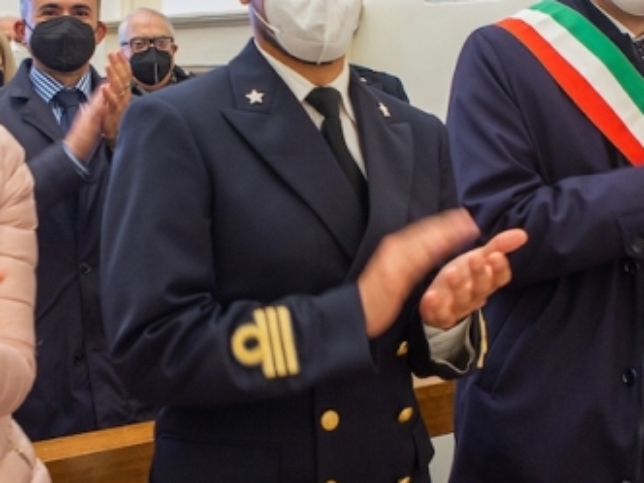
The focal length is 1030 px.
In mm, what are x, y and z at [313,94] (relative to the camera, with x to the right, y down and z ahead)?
(-12, -201, 1404)

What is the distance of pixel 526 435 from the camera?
5.42ft

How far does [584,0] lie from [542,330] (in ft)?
1.94

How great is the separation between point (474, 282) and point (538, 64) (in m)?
0.62

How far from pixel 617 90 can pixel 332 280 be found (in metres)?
0.68

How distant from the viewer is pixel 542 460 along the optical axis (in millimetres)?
1634

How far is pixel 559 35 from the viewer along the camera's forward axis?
5.70 feet

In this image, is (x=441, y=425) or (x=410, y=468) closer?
(x=410, y=468)

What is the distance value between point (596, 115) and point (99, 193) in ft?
4.01

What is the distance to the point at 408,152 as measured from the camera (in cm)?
142

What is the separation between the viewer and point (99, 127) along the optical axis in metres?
2.36

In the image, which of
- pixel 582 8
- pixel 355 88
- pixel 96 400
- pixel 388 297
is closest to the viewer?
pixel 388 297

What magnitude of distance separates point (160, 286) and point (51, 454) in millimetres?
909

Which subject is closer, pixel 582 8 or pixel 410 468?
pixel 410 468

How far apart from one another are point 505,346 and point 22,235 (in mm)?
806

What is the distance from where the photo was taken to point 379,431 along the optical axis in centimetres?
135

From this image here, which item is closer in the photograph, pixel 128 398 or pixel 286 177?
pixel 286 177

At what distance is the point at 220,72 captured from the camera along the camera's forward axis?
4.53ft

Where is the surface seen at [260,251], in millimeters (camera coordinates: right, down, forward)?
(-76, 12, 1288)

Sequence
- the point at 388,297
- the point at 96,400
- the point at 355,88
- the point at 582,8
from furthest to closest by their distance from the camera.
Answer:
the point at 96,400
the point at 582,8
the point at 355,88
the point at 388,297

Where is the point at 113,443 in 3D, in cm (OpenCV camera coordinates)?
(-41, 40, 204)

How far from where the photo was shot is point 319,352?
3.84ft

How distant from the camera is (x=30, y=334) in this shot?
132 cm
